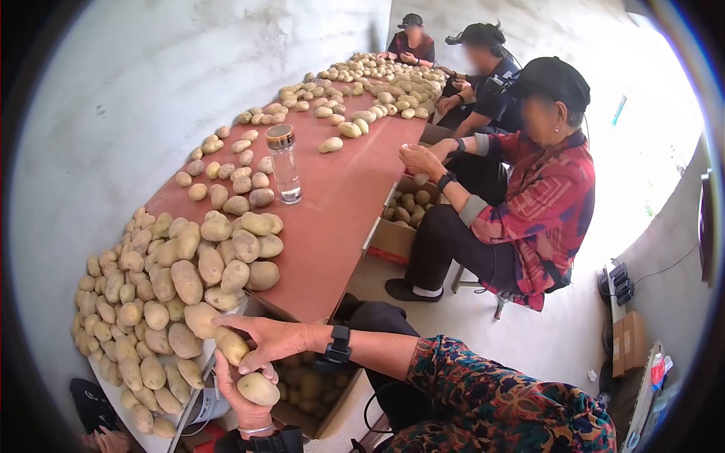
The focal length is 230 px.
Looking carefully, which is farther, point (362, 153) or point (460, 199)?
point (362, 153)

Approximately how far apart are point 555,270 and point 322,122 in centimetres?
102.7

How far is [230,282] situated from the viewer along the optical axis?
1.242ft

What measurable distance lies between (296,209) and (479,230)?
0.46 metres

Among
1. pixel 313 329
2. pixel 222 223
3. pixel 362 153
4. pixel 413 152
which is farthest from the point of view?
pixel 362 153

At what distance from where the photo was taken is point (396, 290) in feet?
2.85

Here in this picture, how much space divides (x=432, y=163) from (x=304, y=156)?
41.8 centimetres

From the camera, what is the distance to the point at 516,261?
54.9 centimetres

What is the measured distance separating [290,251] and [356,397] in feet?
1.28

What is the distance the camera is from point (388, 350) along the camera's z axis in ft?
1.00

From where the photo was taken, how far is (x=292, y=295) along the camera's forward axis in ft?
1.48

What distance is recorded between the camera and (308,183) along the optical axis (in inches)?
25.69

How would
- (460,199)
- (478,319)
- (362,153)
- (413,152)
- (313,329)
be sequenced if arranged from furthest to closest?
(478,319) > (362,153) > (413,152) > (460,199) > (313,329)

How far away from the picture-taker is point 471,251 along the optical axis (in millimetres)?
556

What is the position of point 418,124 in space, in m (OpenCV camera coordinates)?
(0.242, -0.461, 0.923)

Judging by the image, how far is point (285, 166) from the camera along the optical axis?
51.8cm

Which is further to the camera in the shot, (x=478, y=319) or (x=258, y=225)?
(x=478, y=319)

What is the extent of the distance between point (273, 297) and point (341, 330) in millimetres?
202

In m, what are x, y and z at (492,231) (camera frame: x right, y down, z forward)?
(0.301, 0.005, 0.479)

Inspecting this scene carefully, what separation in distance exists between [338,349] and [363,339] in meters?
0.04

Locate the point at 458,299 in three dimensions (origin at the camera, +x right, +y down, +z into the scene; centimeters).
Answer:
(40.7, 30.1, 89.7)

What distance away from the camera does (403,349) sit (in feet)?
1.01
